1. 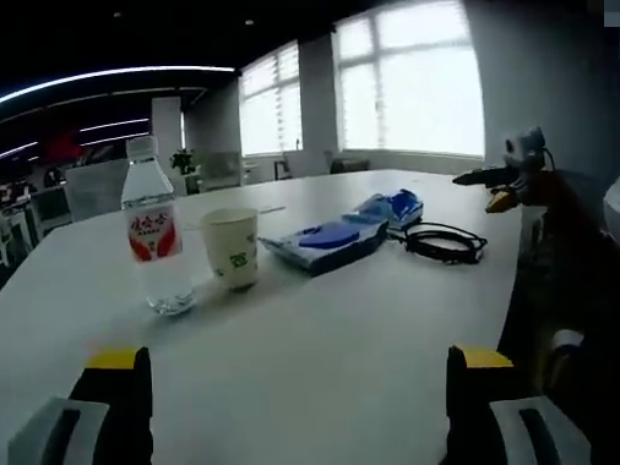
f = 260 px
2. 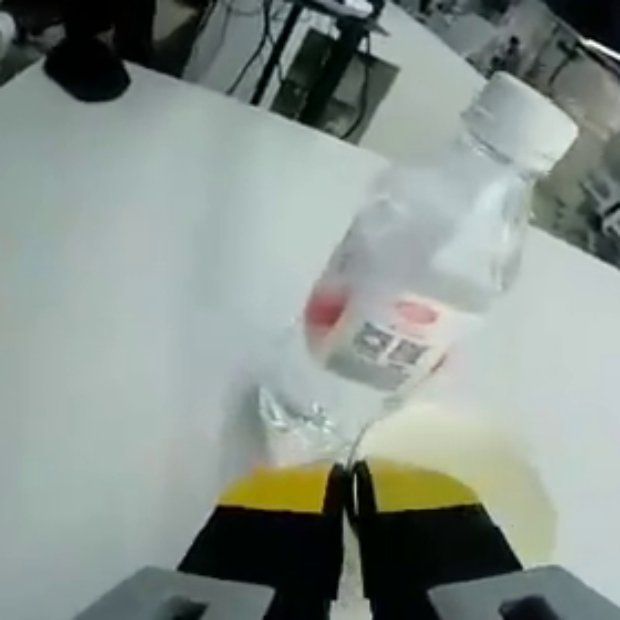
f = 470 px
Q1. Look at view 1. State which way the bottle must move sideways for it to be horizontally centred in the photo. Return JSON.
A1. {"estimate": "right"}

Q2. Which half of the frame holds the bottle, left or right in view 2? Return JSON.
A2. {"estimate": "right"}

